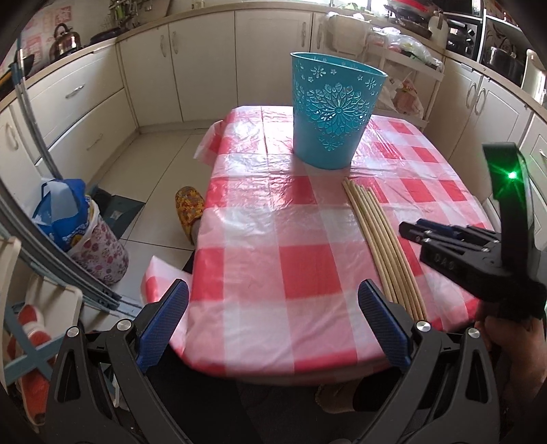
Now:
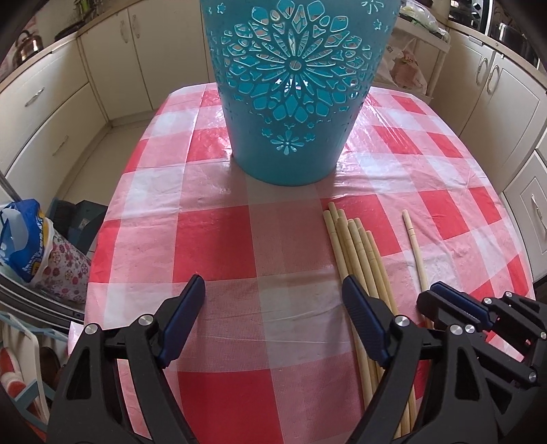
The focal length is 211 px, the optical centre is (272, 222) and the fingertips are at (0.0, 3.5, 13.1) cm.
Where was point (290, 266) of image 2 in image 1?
[333, 202]
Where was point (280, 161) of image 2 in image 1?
[324, 155]
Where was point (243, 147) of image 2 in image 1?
[305, 145]
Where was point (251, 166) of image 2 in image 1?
[307, 157]
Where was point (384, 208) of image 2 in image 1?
[378, 183]
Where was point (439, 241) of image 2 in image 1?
[412, 202]
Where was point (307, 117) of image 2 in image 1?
[340, 133]
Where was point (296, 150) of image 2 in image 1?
[334, 149]
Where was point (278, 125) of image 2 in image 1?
[327, 136]
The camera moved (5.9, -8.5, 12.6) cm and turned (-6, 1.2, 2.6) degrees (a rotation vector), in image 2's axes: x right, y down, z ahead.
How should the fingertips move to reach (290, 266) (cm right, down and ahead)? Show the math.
Same point in image 1: (333, 202)
Lens distortion: small
Corrected for the turn = (333, 202) rotated by (6, -1.2, -2.6) degrees = (328, 177)
Parallax in y = 177 - 266 = -89 px
Pixels from centre = 177 - 222 = -45 px
Depth = (focal length × move down - pixels from centre × move ahead) / parallax = (211 × (-8.5) - (-45) × 12.6) / (-89) = (-1793.5 - (-567)) / (-89) = -1226.5 / (-89) = 13.8 cm
Right of the camera = (x - centre x) × depth / focal length = (290 - 272) × 13.8 / 211 = 1.2 cm
Down from the camera = (y - centre y) × depth / focal length = (266 - 222) × 13.8 / 211 = 2.9 cm
From the fingertips = (right, down, depth) - fingertips = (1.2, 2.9, 13.8) - (0.0, 3.5, 13.1) = (1.2, -0.6, 0.7) cm
Between the fingers? maybe
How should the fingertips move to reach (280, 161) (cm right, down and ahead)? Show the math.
Same point in image 1: (324, 155)
Lens distortion: too large to triangulate
Depth by eye ≈ 14.7 cm
Right of the camera = (x - centre x) × depth / focal length = (280 - 272) × 14.7 / 211 = 0.6 cm
Down from the camera = (y - centre y) × depth / focal length = (161 - 222) × 14.7 / 211 = -4.2 cm
From the fingertips = (right, down, depth) - fingertips = (0.6, -4.2, 14.7) - (0.0, 3.5, 13.1) = (0.6, -7.7, 1.6) cm
Between the fingers? no
